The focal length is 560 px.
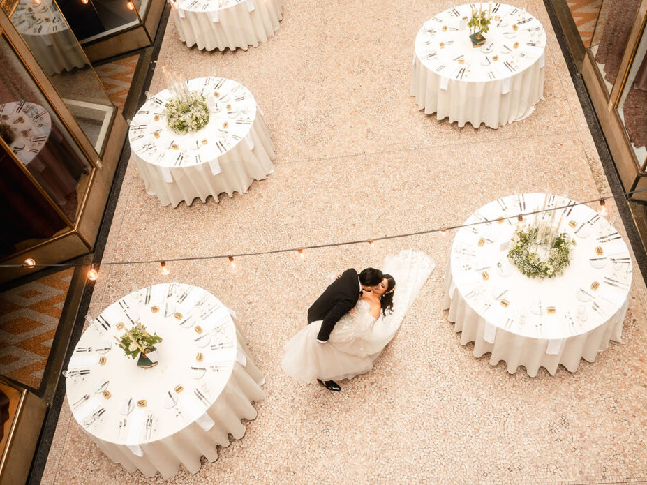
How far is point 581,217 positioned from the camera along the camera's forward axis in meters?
4.69

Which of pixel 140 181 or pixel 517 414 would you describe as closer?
pixel 517 414

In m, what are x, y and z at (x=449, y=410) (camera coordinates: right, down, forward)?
(1.02, 1.36, 4.54)

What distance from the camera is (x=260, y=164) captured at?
20.6 ft

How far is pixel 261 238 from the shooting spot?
19.3 feet

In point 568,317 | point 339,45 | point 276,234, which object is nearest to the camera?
point 568,317

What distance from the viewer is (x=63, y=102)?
6099mm

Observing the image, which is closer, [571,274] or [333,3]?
[571,274]

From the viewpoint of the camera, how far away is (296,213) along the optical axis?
603cm

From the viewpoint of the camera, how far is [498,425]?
4401 millimetres

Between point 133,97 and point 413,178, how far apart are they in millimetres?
4112

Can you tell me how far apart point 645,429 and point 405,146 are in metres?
3.69

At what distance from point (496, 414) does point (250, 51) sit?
232 inches

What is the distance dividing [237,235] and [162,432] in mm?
2366

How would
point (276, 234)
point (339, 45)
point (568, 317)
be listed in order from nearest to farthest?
1. point (568, 317)
2. point (276, 234)
3. point (339, 45)

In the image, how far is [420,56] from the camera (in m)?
6.28

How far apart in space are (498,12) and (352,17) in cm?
231

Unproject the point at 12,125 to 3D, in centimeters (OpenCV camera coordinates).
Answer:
(-296, -112, 539)

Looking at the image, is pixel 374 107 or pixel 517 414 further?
pixel 374 107

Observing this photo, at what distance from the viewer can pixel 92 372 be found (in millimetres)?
4455

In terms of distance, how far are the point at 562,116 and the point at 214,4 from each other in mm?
4675

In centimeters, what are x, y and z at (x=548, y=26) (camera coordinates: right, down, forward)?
(301, -288, 745)

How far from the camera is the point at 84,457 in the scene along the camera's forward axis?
4747 mm
